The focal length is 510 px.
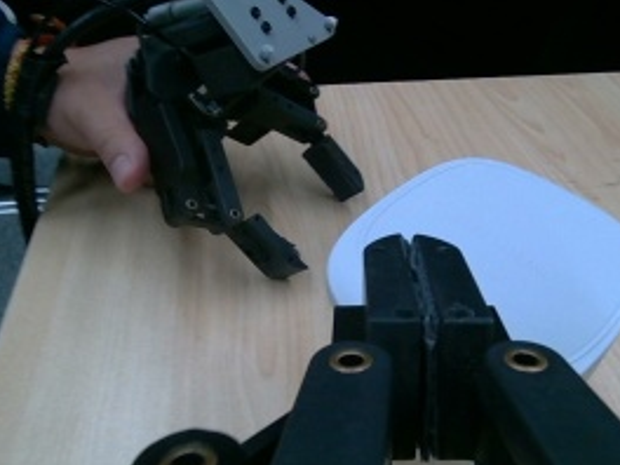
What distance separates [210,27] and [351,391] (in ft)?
0.693

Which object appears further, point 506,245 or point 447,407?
point 506,245

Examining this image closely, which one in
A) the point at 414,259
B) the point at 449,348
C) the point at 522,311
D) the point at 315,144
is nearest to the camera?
the point at 449,348

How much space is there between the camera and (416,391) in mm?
78

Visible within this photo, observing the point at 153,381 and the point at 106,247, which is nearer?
the point at 153,381

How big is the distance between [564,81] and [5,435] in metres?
0.486

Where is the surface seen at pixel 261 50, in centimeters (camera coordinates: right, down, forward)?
(-2.1, -8.2, 23.5)

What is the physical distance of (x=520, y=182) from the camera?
16.1cm

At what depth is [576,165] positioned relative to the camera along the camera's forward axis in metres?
0.361

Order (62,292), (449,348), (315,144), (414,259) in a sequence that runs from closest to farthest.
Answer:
(449,348), (414,259), (62,292), (315,144)

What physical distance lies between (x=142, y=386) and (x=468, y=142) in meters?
0.280

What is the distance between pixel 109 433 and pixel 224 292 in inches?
3.42

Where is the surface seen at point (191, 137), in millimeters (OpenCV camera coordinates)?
(-57, -46, 257)

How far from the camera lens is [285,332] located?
0.263 metres

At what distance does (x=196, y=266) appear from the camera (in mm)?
296

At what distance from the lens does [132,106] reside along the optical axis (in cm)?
26.6

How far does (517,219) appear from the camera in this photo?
152 millimetres

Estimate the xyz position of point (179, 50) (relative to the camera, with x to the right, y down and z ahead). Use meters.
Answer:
(-0.059, -0.084, 0.245)

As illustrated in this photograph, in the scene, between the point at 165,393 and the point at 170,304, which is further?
the point at 170,304

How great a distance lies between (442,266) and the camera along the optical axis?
0.092 m

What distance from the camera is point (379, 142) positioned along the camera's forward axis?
0.382m

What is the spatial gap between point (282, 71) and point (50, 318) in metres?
0.179

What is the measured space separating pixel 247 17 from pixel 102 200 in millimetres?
167
